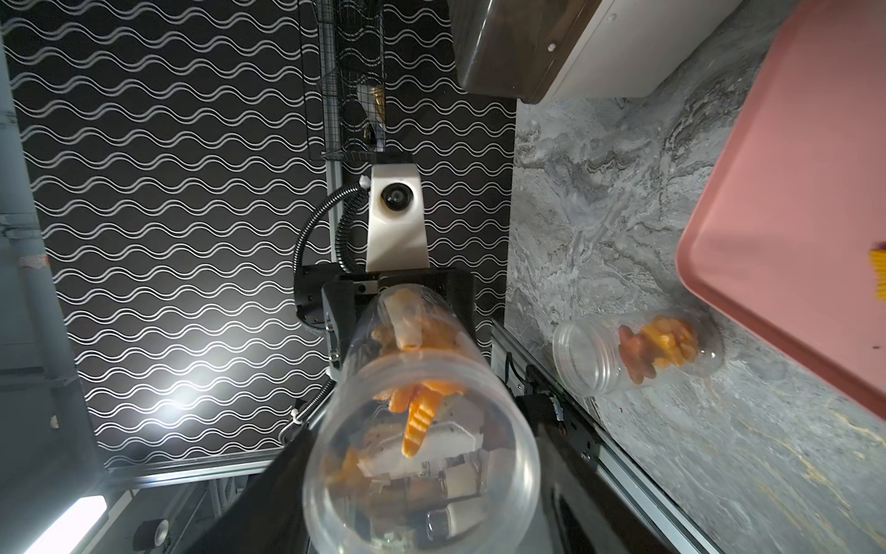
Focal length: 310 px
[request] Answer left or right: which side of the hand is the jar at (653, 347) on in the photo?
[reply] right
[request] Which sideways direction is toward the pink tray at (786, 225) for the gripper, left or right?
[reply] right
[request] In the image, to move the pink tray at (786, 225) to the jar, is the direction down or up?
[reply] down
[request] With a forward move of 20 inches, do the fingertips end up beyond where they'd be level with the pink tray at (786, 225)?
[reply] yes
